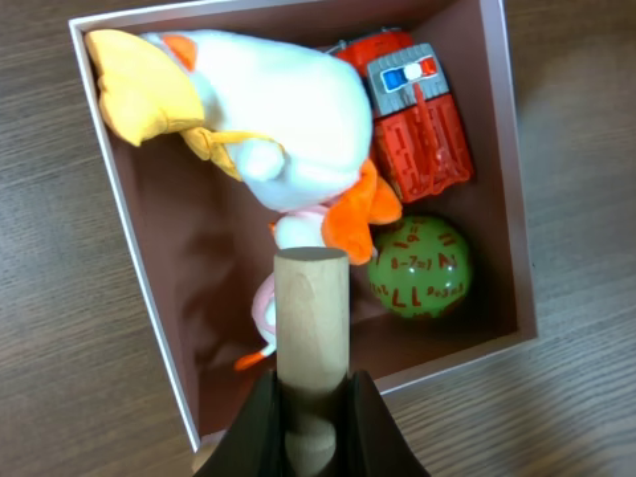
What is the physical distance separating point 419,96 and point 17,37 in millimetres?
223

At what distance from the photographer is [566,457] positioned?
14.74 inches

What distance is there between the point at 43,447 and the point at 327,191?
240 millimetres

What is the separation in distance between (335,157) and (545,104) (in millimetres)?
209

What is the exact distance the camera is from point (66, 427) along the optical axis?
0.881 ft

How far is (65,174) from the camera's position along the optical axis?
251 millimetres

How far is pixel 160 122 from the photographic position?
0.186 meters

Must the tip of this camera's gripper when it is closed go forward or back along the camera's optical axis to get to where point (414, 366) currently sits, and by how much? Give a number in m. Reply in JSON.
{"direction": "forward", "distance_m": 0.129}

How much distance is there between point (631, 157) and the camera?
0.349 metres

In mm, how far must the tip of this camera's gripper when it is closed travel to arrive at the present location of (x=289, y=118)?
135

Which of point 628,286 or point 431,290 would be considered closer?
point 431,290

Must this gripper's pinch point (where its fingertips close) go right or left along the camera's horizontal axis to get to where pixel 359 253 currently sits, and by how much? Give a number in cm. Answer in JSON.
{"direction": "right", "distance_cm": 2.2}

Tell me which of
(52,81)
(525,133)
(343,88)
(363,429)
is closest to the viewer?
(363,429)

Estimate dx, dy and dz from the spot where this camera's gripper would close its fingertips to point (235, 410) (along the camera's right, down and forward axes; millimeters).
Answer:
(-42, 56, 129)

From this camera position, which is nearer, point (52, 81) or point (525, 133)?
point (52, 81)

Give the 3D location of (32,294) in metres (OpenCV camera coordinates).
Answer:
(-0.170, 0.034, 0.254)

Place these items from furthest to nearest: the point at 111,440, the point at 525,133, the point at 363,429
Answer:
the point at 525,133, the point at 111,440, the point at 363,429

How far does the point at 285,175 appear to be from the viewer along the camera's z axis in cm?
20.8

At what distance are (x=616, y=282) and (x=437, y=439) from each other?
0.202 metres

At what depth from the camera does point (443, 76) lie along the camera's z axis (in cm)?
22.9

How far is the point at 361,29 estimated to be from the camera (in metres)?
0.258

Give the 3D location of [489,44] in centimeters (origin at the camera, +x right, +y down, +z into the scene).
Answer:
(8.5, -9.6, 21.1)

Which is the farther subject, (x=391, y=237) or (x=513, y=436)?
(x=513, y=436)

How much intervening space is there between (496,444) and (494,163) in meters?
0.252

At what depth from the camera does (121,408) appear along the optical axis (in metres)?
0.275

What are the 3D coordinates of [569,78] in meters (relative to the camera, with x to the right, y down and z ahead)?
(0.191, -0.122, 0.325)

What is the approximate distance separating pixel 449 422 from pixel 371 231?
0.594ft
